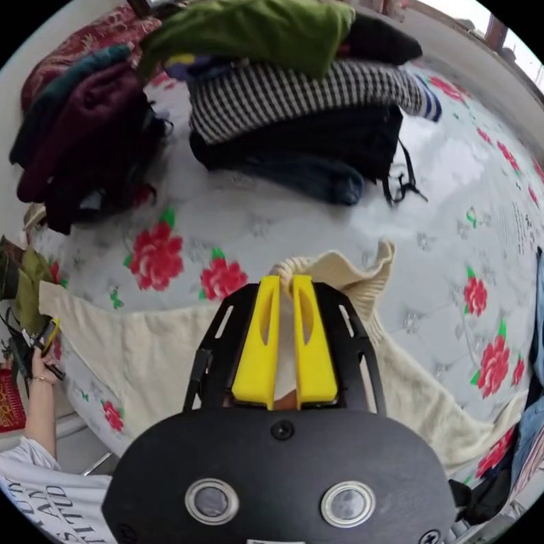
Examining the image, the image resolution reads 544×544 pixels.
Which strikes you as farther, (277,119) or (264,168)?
(264,168)

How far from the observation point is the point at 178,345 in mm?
335

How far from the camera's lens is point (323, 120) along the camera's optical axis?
10.87 inches

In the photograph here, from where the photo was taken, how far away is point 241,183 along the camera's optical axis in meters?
0.412

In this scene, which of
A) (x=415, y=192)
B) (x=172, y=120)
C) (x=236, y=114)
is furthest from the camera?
(x=172, y=120)

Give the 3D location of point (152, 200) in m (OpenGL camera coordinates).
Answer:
(-0.319, 0.195, -0.440)

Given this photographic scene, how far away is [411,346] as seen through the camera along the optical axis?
0.984 ft

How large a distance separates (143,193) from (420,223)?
2.330 ft

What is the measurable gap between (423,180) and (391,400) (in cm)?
50.1

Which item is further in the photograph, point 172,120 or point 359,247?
point 172,120

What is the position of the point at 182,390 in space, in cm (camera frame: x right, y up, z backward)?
(-17.9, -23.2, -31.0)

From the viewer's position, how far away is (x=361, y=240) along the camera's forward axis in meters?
0.353

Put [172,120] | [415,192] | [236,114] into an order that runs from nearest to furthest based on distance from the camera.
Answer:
[236,114]
[415,192]
[172,120]

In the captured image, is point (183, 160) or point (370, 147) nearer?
point (370, 147)

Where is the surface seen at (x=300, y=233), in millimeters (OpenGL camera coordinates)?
(56, 76, -371)

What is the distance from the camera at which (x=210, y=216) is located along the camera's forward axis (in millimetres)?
405

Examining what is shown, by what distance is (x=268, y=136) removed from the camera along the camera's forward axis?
1.067ft

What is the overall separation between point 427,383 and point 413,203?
384mm

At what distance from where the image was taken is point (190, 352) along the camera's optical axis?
328 millimetres

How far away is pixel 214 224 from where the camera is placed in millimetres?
400

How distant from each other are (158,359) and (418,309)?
53.8cm

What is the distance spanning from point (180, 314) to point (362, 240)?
38.8cm

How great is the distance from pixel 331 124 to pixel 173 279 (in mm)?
440
